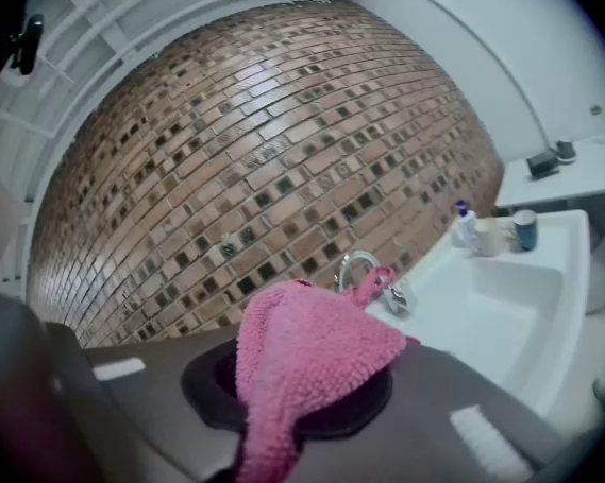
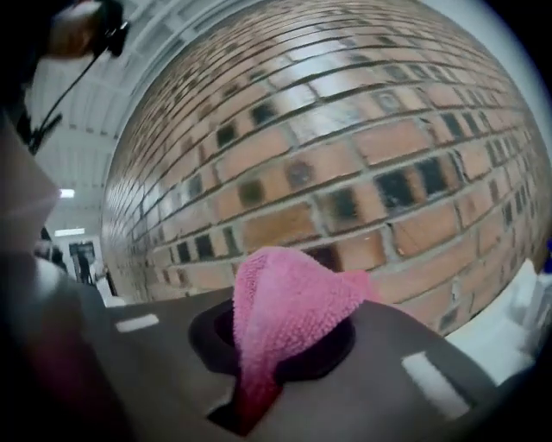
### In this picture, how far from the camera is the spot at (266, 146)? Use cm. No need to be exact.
17 cm

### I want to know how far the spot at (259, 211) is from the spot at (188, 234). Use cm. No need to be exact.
17 cm

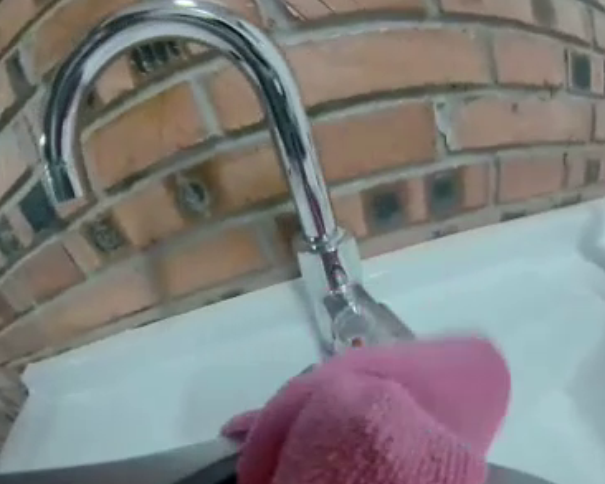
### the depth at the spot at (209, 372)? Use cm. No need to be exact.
20 cm

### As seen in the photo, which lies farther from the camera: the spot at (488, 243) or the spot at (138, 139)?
The spot at (488, 243)

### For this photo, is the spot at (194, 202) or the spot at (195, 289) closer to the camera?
The spot at (194, 202)

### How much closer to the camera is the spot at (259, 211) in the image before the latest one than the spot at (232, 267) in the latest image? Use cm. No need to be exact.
6 cm

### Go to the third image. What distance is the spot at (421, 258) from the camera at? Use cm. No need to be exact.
24 cm

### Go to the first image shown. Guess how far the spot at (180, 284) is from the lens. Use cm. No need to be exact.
42 cm

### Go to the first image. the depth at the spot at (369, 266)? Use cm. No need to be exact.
49 cm

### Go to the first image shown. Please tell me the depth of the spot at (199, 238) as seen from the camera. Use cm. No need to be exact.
43 cm

